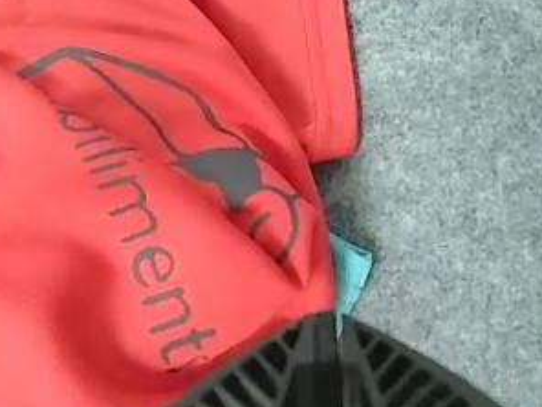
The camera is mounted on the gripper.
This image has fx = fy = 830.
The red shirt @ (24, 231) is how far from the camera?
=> 22cm
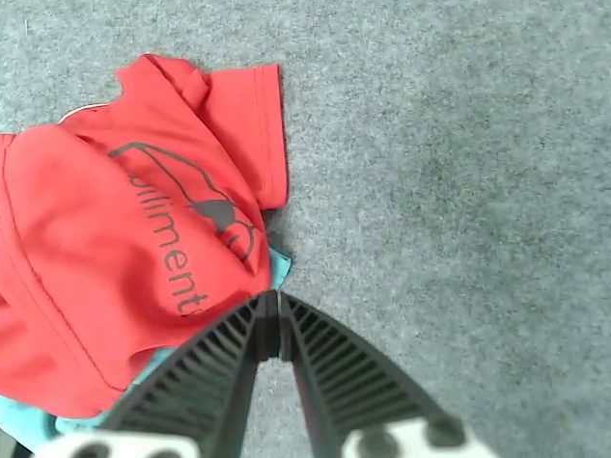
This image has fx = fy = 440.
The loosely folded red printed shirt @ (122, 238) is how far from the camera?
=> 22cm
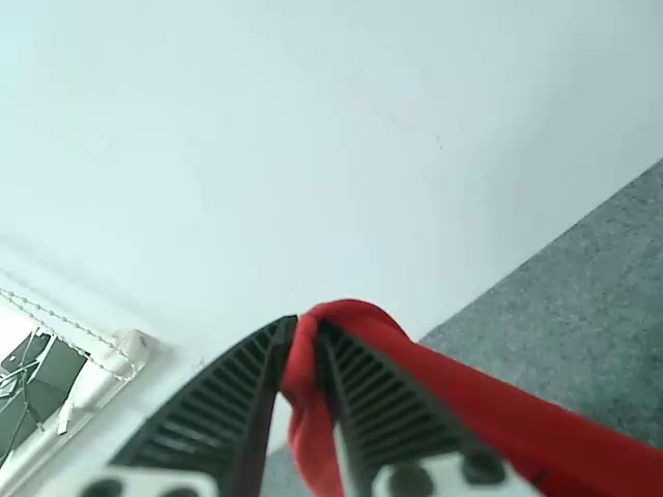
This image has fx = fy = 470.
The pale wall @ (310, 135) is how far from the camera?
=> 39cm
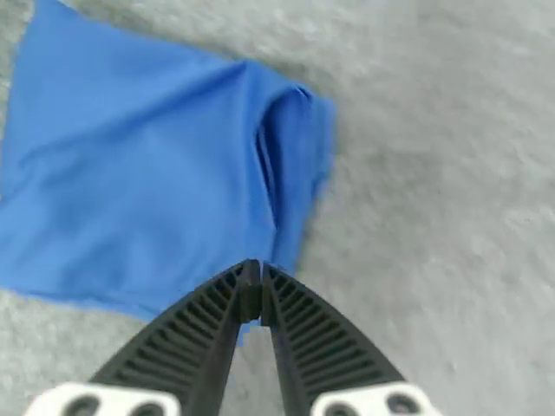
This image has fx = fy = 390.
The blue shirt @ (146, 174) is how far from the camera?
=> 23cm
